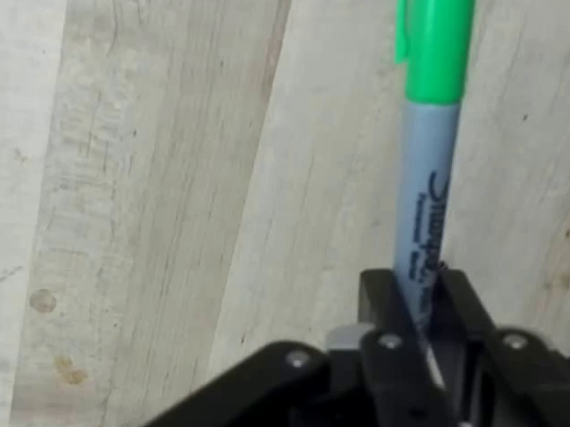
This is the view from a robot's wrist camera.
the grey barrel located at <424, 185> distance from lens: 15.9 centimetres.
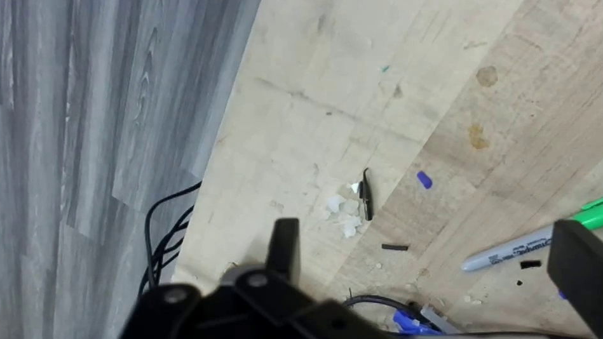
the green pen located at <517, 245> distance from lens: 30.4 centimetres.
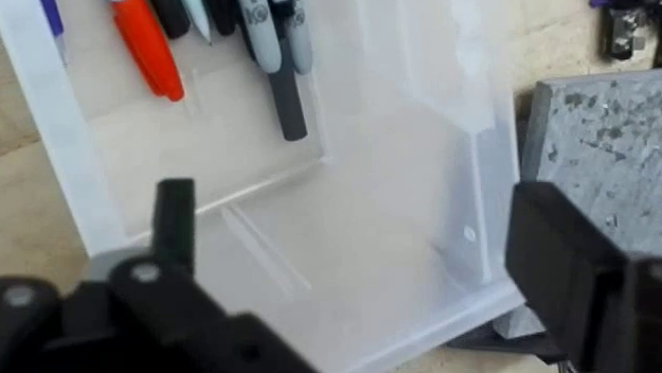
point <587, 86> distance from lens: 43.0 centimetres.
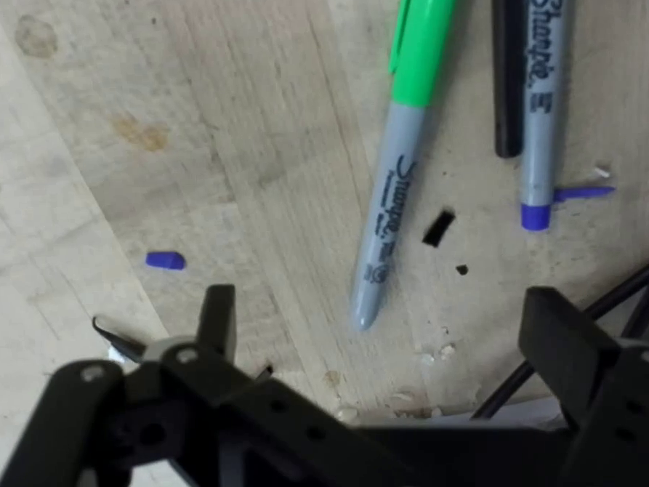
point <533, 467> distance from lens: 8.9 centimetres.
